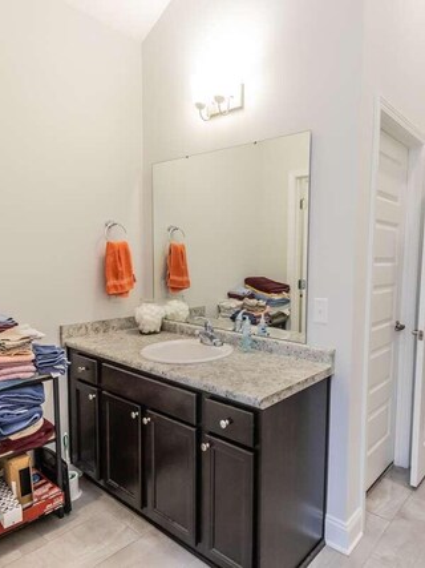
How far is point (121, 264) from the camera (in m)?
2.521
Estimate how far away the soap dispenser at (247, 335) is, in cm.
211.1
